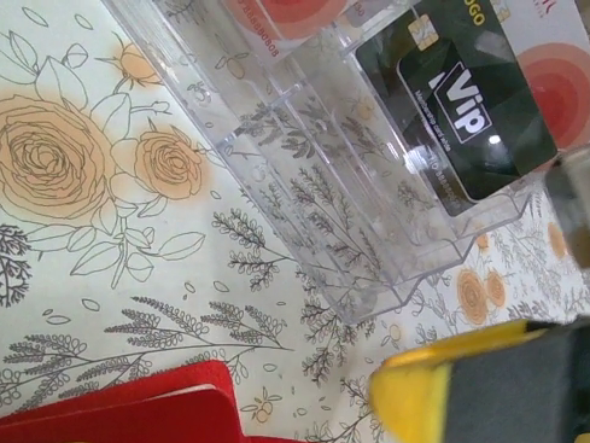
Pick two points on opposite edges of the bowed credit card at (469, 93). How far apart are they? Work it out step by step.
Physical size ≈ 5.5 cm
Edge pixels: (396, 128), (520, 69)
Apparent size = √((520 − 396)² + (128 − 69)²) = 137 px
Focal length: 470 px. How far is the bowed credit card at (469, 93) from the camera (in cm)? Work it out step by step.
Depth = focal length × physical size ÷ apparent size = 470 × 5.5 ÷ 137 = 18.9 cm
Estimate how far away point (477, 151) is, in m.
0.205
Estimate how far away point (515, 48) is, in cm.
19.5
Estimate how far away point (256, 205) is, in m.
0.199
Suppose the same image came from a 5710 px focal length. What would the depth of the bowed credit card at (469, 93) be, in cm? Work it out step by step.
Depth = focal length × physical size ÷ apparent size = 5710 × 5.5 ÷ 137 = 229.2 cm
